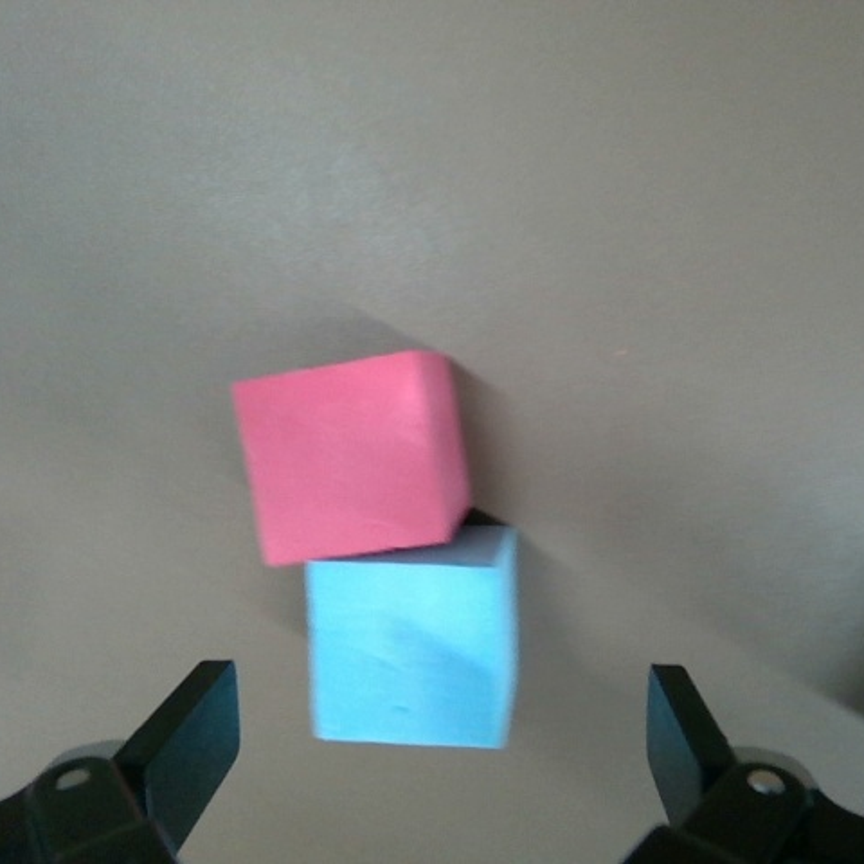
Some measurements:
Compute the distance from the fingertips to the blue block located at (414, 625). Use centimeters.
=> 5.5
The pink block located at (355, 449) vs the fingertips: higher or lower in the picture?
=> higher
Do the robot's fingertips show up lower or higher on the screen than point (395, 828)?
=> higher
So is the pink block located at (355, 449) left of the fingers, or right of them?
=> left
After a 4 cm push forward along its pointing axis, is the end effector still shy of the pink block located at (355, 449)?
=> yep
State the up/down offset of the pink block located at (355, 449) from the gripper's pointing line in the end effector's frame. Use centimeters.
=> 5.5 up
